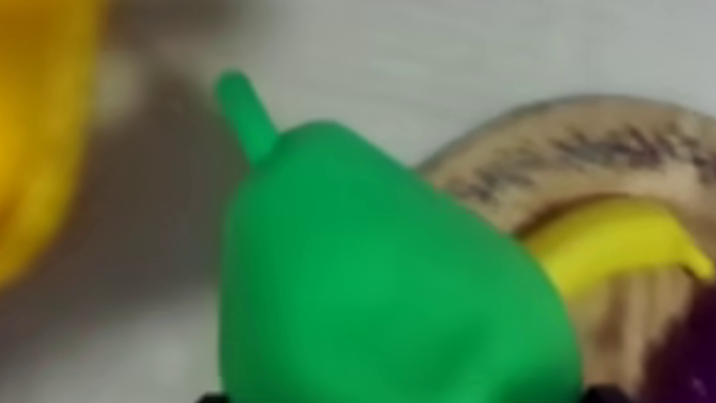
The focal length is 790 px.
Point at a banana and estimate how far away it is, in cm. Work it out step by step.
Pixel: (617, 237)
Opposite edges: (612, 197), (622, 274)
Apparent span = sqrt((622 - 612)^2 + (274 - 197)^2) = 78 px
Physical span ≈ 3.7 cm
Depth = focal length * physical span / apparent span = 790 * 3.7 / 78 = 37.5 cm
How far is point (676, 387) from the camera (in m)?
0.371
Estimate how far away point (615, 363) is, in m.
0.396
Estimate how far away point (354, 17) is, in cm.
37.4
